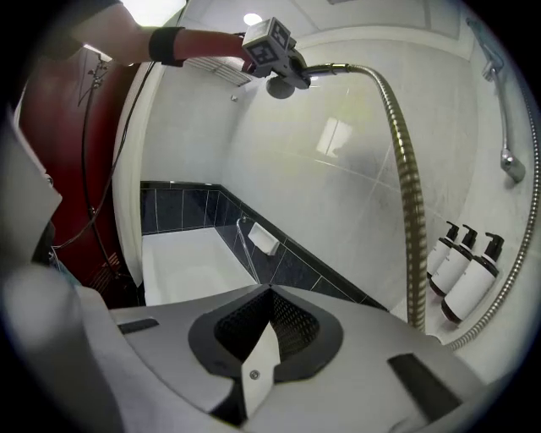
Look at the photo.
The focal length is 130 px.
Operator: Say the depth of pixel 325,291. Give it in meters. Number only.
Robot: 0.545
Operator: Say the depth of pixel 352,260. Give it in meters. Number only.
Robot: 0.457
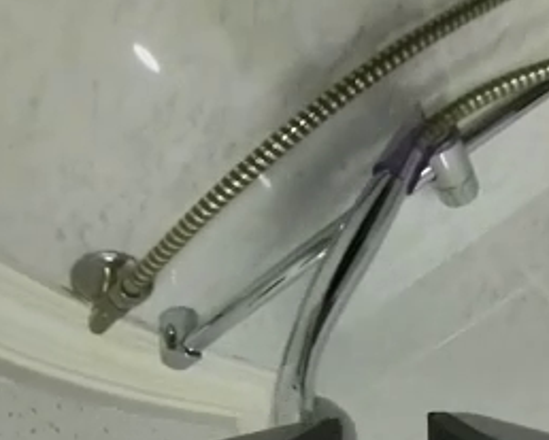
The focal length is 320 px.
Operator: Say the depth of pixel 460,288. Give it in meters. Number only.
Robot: 0.377
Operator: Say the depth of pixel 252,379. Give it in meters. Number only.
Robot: 0.427
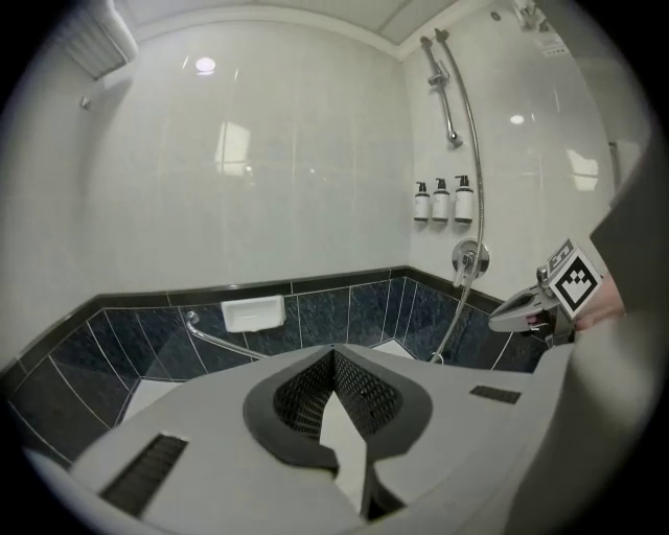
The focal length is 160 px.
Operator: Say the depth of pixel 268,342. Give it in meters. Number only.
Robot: 0.603
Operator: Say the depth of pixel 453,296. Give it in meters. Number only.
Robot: 0.545
